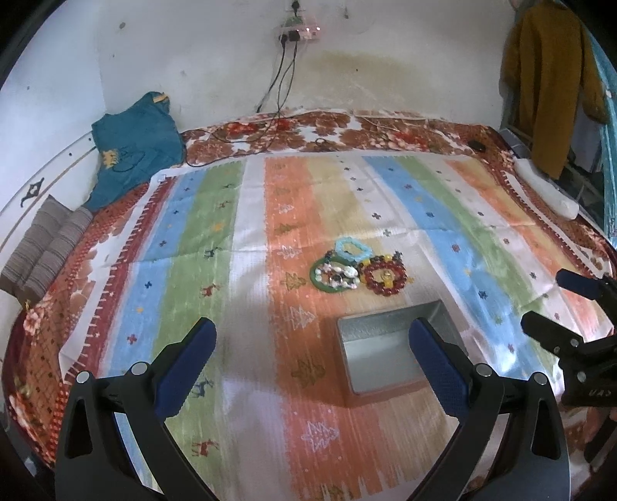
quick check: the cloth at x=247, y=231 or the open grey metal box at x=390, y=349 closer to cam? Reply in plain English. Pretty sure it's the open grey metal box.
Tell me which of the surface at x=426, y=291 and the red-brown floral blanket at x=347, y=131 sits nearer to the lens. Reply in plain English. The surface at x=426, y=291 is the nearer one.
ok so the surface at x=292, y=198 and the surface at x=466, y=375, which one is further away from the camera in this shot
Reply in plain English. My answer is the surface at x=292, y=198.
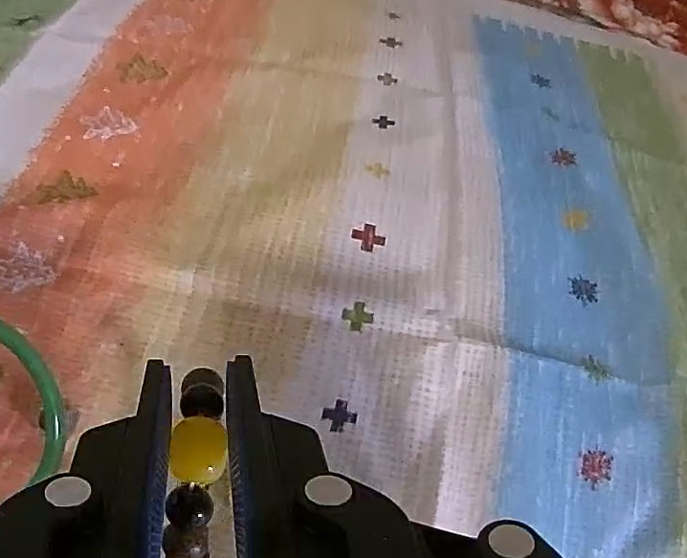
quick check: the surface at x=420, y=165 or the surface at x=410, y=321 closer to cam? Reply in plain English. Pretty sure it's the surface at x=410, y=321.
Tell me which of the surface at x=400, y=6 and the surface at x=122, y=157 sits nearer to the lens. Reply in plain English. The surface at x=122, y=157 is the nearer one.
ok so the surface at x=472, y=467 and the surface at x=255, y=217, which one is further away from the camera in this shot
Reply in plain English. My answer is the surface at x=255, y=217.
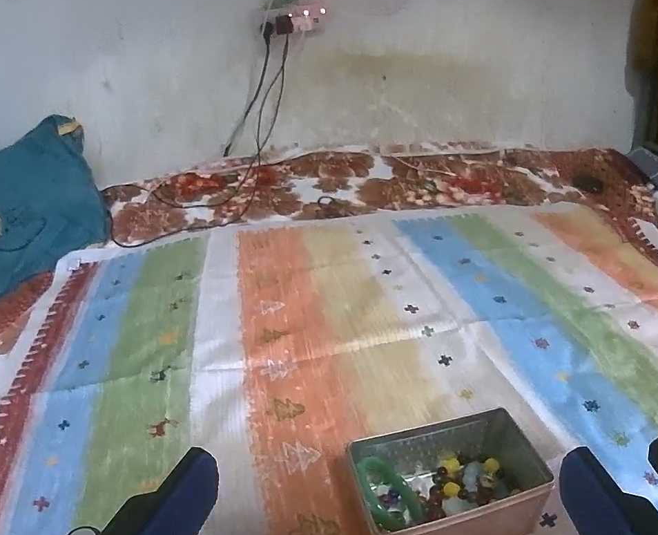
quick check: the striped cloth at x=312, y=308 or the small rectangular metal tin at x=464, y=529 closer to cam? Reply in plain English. Pretty sure it's the small rectangular metal tin.
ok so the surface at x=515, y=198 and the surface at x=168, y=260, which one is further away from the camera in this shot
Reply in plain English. My answer is the surface at x=515, y=198.
